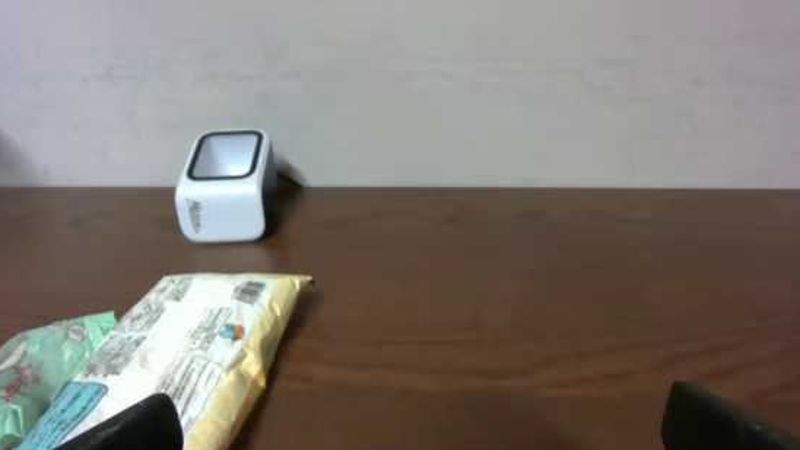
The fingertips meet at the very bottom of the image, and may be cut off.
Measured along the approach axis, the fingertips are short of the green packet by 142 millimetres.
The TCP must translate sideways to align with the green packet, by 239 millimetres to the left.
